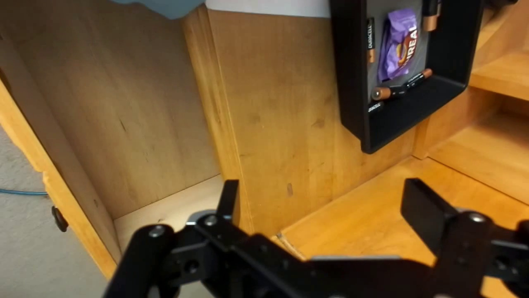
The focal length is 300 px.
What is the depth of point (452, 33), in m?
0.345
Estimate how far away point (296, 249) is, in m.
0.354
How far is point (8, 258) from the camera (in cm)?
94.6
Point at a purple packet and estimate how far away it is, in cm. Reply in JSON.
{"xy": [399, 46], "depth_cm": 30.7}
